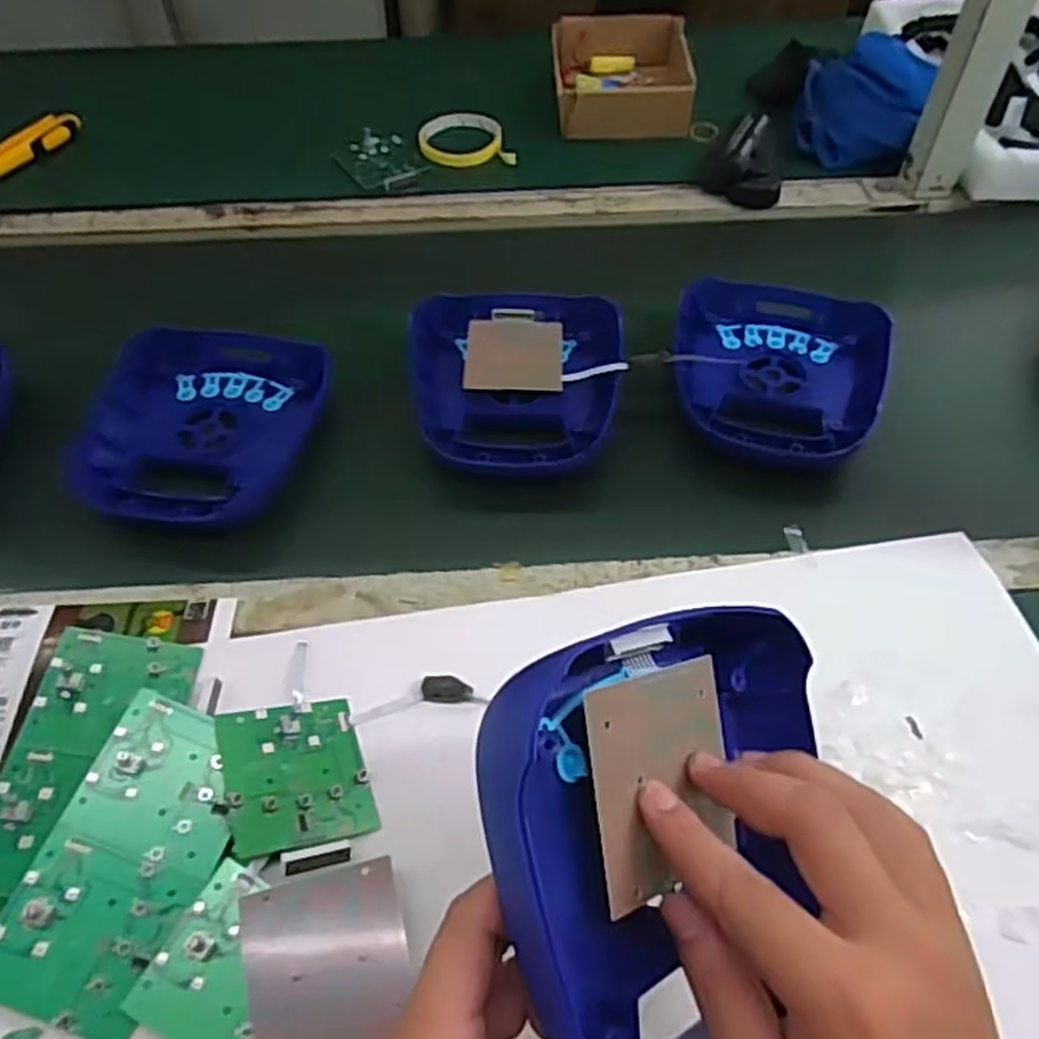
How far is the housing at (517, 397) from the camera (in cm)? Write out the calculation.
Edges: (407, 366), (626, 366)
Physical span ≈ 16.9 cm
Span in the image = 626 - 407 = 219 px
Focal length ≈ 830 px
Distance = focal length × physical span / span in the image = 830 × 16.9 / 219 = 64.1 cm
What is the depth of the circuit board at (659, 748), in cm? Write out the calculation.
Edges: (644, 672), (674, 890)
Physical span ≈ 8.3 cm
Span in the image = √((674 - 644)² + (890 - 672)²) = 220 px
Distance = focal length × physical span / span in the image = 830 × 8.3 / 220 = 31.3 cm
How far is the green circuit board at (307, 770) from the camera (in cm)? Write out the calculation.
Edges: (224, 788), (366, 767)
Physical span ≈ 7.7 cm
Span in the image = √((366 - 224)² + (788 - 767)²) = 144 px
Distance = focal length × physical span / span in the image = 830 × 7.7 / 144 = 44.4 cm
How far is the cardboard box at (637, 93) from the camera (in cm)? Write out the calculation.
Edges: (553, 75), (696, 75)
Physical span ≈ 15.7 cm
Span in the image = 696 - 553 = 143 px
Distance = focal length × physical span / span in the image = 830 × 15.7 / 143 = 91.1 cm
